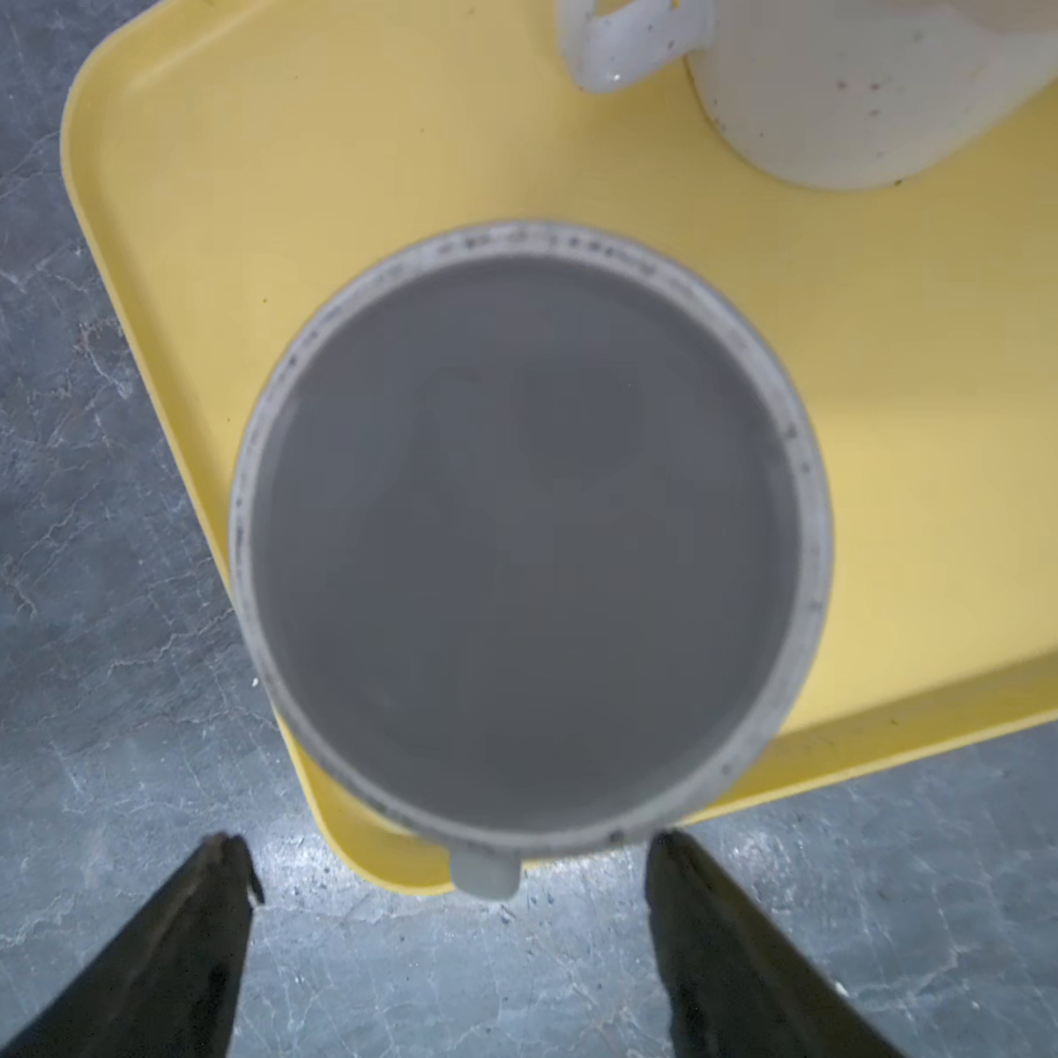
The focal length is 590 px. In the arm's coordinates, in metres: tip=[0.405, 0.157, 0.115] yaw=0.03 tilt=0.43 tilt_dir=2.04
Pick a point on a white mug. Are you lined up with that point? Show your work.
White mug: pixel (841, 90)
Going straight down, the gripper lands at: (500, 664)
Gap right in the picture ≈ 0.075 m
Gap up in the picture ≈ 0.134 m
Picture right, in the arm's axes = (cos(yaw), sin(yaw)) = (cos(0.03), sin(0.03)) = (1.000, 0.030)
Picture up, in the arm's axes = (-sin(yaw), cos(yaw)) = (-0.030, 1.000)
Move = gap right * picture right + gap up * picture up = 0.075 * (1.000, 0.030) + 0.134 * (-0.030, 1.000) = (0.071, 0.136) m
Goal = tip + move = (0.405, 0.157) + (0.071, 0.136) = (0.476, 0.293) m
Length of the move = sqrt(0.071^2 + 0.136^2) = 0.153 m
Lined up (within 0.02 m)? 0.153 >= 0.02, so no
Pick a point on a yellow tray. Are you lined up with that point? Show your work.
Yellow tray: pixel (1035, 324)
Going straight down, the gripper lands at: (500, 664)
Gap right in the picture ≈ 0.141 m
Gap up in the picture ≈ 0.096 m
Picture right, in the arm's axes = (cos(yaw), sin(yaw)) = (cos(0.03), sin(0.03)) = (1.000, 0.030)
Picture up, in the arm's axes = (-sin(yaw), cos(yaw)) = (-0.030, 1.000)
Move = gap right * picture right + gap up * picture up = 0.141 * (1.000, 0.030) + 0.096 * (-0.030, 1.000) = (0.138, 0.100) m
Goal = tip + move = (0.405, 0.157) + (0.138, 0.100) = (0.543, 0.257) m
Length of the move = sqrt(0.138^2 + 0.100^2) = 0.170 m
Lined up (within 0.02 m)? 0.170 >= 0.02, so no
